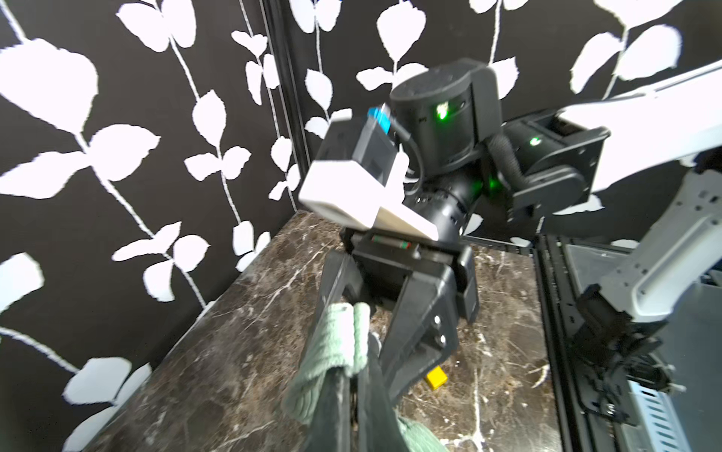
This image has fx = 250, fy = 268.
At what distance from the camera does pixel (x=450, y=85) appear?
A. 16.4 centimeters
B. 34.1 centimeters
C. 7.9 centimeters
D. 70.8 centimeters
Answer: A. 16.4 centimeters
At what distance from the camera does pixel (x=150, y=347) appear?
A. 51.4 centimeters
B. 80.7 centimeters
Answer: A. 51.4 centimeters
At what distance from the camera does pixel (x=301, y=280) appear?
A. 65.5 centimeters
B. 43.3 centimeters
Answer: A. 65.5 centimeters
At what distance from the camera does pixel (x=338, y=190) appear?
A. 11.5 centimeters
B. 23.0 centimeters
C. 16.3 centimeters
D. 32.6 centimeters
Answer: A. 11.5 centimeters
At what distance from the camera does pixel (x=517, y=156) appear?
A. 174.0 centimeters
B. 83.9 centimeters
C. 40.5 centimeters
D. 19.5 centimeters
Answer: D. 19.5 centimeters
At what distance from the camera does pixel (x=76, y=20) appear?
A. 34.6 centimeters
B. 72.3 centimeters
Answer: A. 34.6 centimeters
